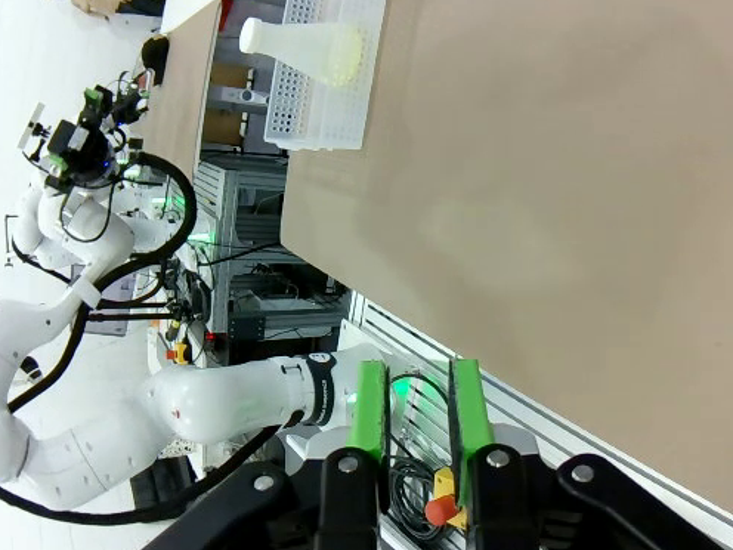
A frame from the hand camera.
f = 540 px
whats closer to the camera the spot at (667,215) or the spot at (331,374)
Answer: The spot at (667,215).
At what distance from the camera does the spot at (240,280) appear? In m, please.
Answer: About 2.26 m.
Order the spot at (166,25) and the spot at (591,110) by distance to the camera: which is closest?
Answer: The spot at (591,110).
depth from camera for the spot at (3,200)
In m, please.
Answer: About 3.93 m.
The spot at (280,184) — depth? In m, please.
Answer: About 1.89 m.
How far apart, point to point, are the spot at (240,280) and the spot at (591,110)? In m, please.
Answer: About 1.98 m.
